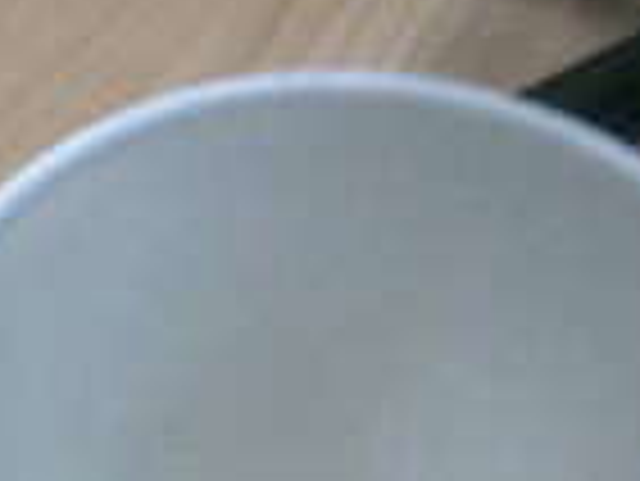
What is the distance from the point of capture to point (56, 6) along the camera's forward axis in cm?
28.9

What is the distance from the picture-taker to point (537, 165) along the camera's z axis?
10.8 cm

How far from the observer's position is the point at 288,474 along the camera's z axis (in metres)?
0.14

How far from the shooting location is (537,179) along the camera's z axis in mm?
109

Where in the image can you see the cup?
[369,465]

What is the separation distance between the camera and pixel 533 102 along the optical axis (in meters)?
0.24
